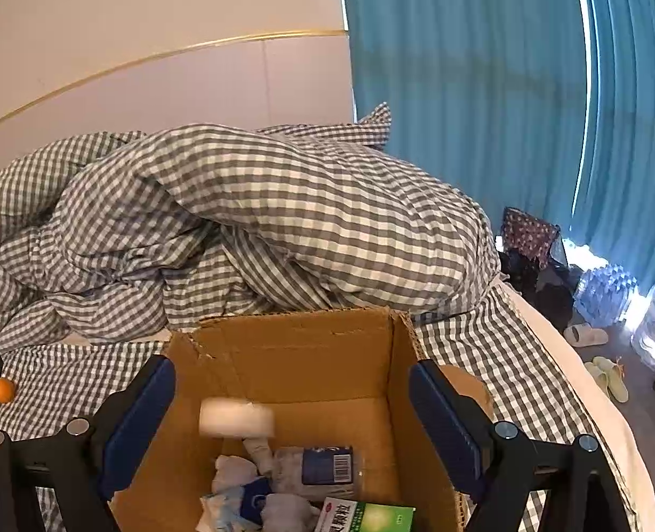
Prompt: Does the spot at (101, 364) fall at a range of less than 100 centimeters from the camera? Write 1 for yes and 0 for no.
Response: 1

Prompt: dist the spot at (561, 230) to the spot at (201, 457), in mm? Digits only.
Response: 2402

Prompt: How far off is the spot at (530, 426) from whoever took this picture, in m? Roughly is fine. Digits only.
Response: 0.33

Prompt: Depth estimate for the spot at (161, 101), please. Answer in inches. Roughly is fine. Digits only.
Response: 42

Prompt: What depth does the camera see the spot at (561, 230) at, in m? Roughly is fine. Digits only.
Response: 1.86

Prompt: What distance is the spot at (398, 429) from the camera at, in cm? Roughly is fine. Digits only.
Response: 34

